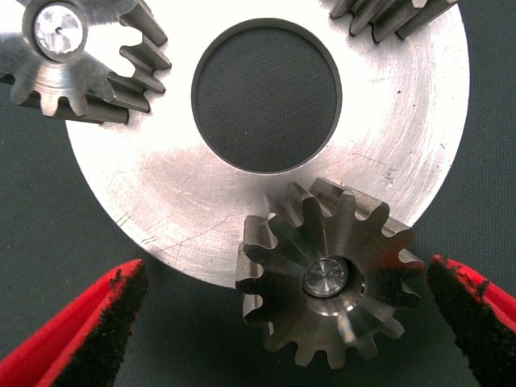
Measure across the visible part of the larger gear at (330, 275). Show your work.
Actual span ~ 5.0 cm
Endpoints: (239, 257), (414, 292)
Span in the image = sqrt((414 - 239)**2 + (292 - 257)**2) = 178 px
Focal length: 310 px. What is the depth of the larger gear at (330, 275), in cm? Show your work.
Depth = focal length * actual span / span in the image = 310 * 5.0 / 178 = 8.7 cm
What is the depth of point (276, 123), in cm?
11.2
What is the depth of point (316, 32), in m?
0.103
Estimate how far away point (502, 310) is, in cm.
7.1
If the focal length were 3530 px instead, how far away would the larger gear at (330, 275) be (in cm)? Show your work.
Depth = focal length * actual span / span in the image = 3530 * 5.0 / 178 = 99.2 cm
